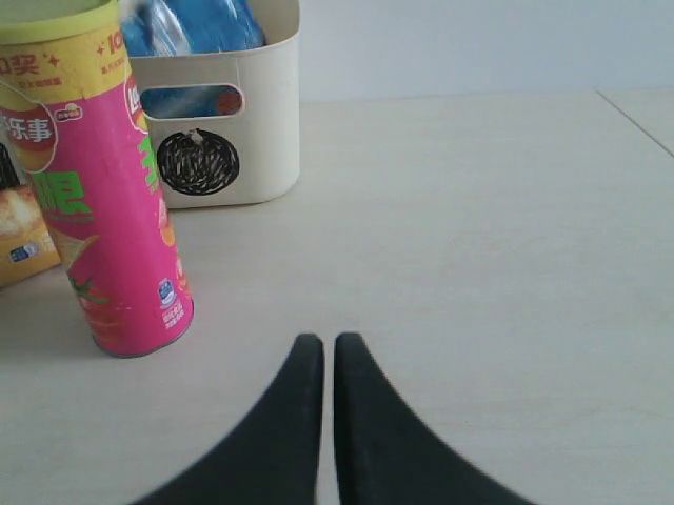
(1) The pink tube, relative to the gripper: left side or right side?
Solution: Left
(2) Is the circle bin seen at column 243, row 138 positioned to the left or right of the gripper in this frame?
Solution: Left
(3) How much more forward travel do the fingers need to be level with the pink tube? Give it in cm.
Solution: Approximately 15 cm
(4) how far ahead of the gripper tips is the circle bin along its axis
Give it in cm.
Solution: Approximately 32 cm
